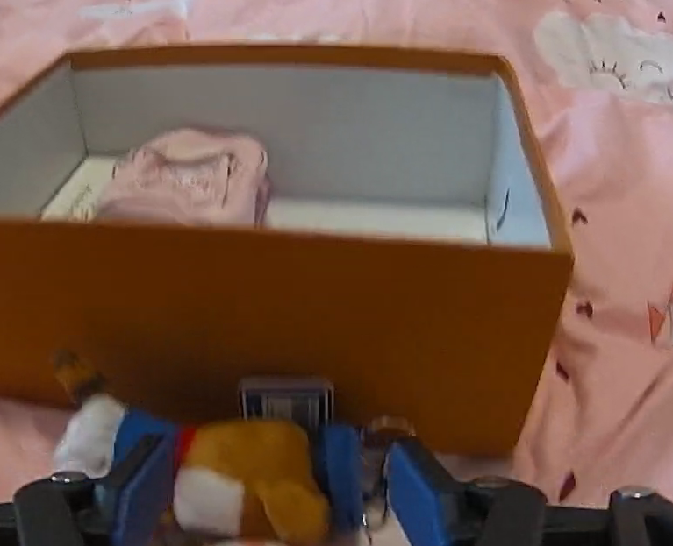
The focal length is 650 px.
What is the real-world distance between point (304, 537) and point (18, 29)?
0.62m

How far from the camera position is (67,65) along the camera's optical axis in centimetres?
41.3

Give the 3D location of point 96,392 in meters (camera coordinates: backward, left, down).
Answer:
(-0.260, 0.100, 0.049)

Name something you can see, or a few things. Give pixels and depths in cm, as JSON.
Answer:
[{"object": "pink pouch", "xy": [192, 182], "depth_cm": 38.5}, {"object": "orange box", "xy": [240, 309], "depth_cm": 25.5}, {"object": "small dark card", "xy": [284, 401], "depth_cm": 27.3}, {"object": "plush toy", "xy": [249, 480], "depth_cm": 22.9}]

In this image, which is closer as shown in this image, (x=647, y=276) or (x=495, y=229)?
(x=647, y=276)

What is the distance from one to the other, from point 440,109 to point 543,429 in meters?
0.22

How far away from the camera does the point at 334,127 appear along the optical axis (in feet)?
1.42

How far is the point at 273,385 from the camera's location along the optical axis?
0.888ft

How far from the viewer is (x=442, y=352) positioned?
0.26 metres

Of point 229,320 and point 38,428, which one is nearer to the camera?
point 229,320

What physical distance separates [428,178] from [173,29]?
0.32 metres

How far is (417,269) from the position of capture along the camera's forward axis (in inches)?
9.32

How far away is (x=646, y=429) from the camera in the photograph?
25.9 centimetres

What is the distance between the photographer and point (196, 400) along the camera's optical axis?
0.29 metres

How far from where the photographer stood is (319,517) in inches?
9.07

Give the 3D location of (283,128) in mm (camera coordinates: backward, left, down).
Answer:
(-437, 34, -97)

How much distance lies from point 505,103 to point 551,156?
7.9 cm

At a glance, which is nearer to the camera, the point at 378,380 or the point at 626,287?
the point at 378,380
